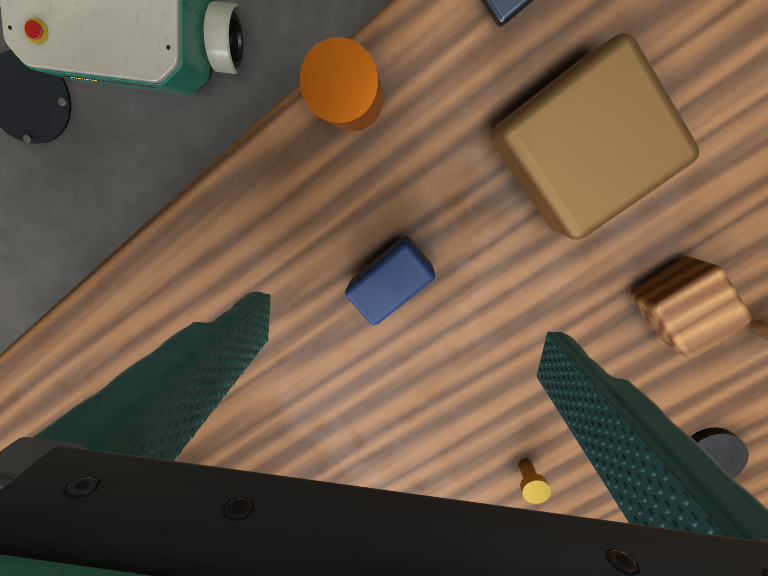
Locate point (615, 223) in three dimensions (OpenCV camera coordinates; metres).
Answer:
(0.170, -0.047, 0.321)

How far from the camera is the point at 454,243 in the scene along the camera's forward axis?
1.086ft

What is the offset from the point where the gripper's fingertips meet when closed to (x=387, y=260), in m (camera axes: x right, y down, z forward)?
(-0.008, -0.042, 0.095)

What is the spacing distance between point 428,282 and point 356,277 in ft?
0.178

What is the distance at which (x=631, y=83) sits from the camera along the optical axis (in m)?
0.251

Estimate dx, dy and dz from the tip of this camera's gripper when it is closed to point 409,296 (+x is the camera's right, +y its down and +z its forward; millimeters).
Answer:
(8, -17, 101)

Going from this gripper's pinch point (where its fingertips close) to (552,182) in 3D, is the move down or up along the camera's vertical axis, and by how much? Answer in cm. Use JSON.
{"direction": "up", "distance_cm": 8.7}

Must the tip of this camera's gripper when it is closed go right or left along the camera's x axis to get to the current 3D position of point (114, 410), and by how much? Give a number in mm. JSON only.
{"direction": "left", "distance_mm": 73}

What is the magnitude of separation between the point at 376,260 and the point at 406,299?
0.122 feet

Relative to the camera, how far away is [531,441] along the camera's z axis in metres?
0.373

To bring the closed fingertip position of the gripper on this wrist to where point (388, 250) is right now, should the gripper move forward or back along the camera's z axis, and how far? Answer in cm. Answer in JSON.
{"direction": "forward", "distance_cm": 11.1}

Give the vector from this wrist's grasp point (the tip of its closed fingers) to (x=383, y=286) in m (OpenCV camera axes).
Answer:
(-0.010, -0.024, 0.100)

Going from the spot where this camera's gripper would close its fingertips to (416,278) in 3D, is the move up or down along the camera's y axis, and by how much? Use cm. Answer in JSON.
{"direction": "up", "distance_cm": 2.9}

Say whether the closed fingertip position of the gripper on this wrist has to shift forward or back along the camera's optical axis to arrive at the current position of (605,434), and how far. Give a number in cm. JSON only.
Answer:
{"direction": "back", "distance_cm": 6.6}

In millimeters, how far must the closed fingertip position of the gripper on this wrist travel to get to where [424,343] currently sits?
150

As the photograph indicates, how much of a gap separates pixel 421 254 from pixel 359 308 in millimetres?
59

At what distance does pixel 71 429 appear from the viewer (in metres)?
0.095

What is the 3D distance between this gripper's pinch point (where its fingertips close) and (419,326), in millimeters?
145

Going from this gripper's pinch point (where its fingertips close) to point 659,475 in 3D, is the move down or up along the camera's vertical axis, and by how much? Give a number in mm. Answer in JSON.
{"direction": "down", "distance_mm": 25}

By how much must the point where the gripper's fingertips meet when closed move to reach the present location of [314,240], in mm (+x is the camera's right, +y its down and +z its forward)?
(-63, -59, 129)
